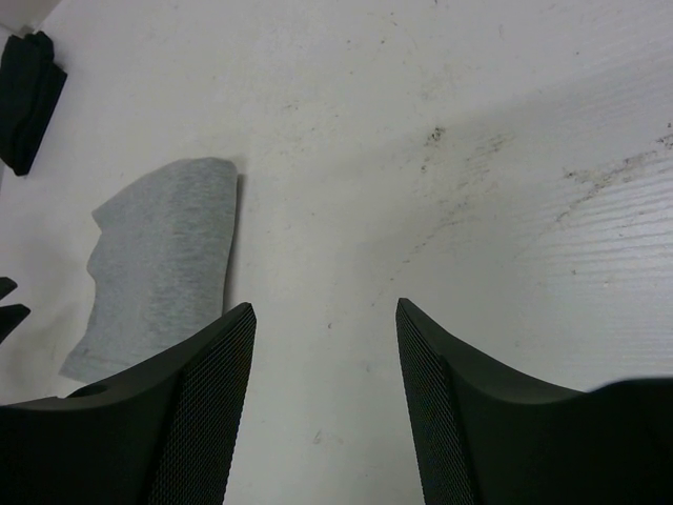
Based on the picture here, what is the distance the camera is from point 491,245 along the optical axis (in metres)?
0.19

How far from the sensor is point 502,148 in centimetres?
19.1

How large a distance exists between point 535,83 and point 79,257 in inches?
17.71

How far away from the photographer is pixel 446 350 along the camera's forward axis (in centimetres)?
9.6

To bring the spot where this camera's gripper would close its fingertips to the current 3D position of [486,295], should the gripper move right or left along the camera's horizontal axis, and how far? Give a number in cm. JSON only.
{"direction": "right", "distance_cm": 7.1}

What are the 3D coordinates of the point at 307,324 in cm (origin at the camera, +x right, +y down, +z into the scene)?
(-1.8, 4.0, 24.0)

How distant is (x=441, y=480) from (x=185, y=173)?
0.820 feet

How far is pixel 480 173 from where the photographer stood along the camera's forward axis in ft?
0.64

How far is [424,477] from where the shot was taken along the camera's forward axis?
108 millimetres

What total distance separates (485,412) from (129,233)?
328mm

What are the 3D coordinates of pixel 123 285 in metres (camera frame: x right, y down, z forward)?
(-0.174, 0.024, 0.332)

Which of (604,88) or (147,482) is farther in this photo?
(604,88)

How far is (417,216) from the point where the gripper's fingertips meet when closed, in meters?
0.09

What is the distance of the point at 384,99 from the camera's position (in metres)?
0.24

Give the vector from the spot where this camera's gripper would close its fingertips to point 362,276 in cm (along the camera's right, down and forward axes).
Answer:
(1.8, -0.9, 7.5)

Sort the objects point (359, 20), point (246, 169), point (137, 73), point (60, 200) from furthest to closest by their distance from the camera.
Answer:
point (60, 200) → point (137, 73) → point (246, 169) → point (359, 20)

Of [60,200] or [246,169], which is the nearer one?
[246,169]

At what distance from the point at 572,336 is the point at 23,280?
2.010ft

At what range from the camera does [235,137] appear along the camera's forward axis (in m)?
0.31

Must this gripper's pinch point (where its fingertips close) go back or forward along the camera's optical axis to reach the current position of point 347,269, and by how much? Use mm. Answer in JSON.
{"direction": "forward", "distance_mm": 81}

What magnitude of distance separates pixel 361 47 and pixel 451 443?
240 mm

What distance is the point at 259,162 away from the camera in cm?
29.0

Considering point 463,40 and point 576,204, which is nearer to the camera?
point 576,204

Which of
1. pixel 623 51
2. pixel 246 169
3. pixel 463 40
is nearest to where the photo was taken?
pixel 623 51

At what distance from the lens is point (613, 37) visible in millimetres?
172

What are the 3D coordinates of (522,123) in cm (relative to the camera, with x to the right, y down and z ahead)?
(8.4, -6.1, 18.8)

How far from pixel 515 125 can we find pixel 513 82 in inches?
0.88
